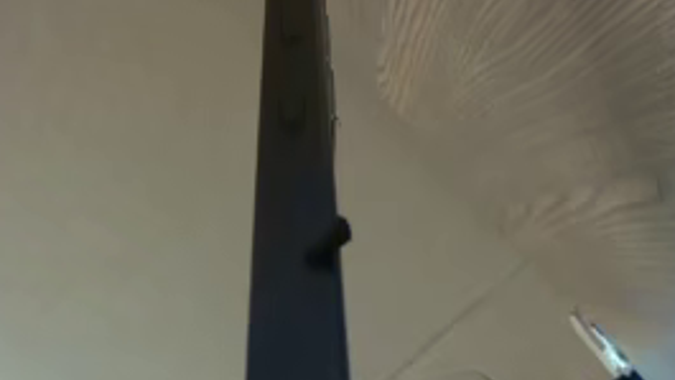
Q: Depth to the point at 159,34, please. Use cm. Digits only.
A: 84.2
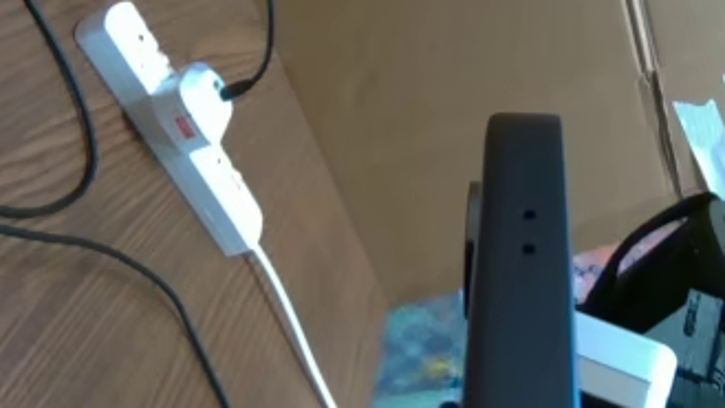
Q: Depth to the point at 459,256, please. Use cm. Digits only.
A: 103.5
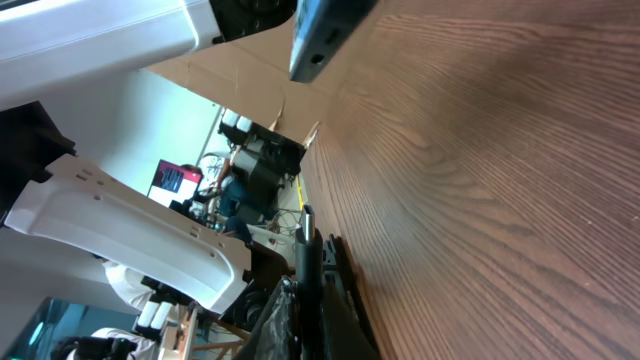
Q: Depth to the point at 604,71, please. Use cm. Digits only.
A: 25.1
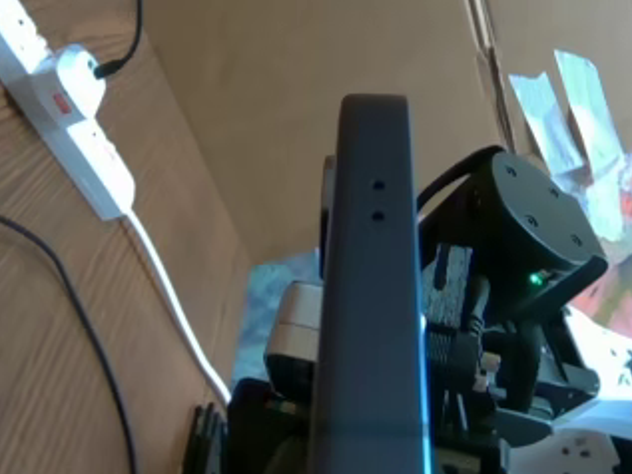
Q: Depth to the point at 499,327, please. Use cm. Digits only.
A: 28.5
